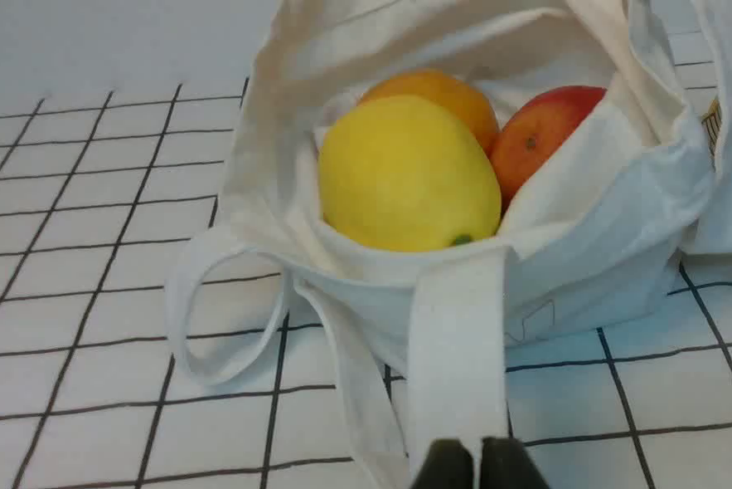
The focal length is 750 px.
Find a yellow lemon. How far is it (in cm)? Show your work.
Location: (409, 188)
Edge pixels: (318, 173), (493, 173)
Size in pixels = 493 − 318 = 175 px
True size ≈ 6.4 cm
Distance from the camera = focal length × true size / size in pixels = 750 × 6.4 / 175 = 27.4 cm
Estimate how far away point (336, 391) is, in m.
0.284
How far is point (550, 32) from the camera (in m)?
0.361
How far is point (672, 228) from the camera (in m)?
0.268
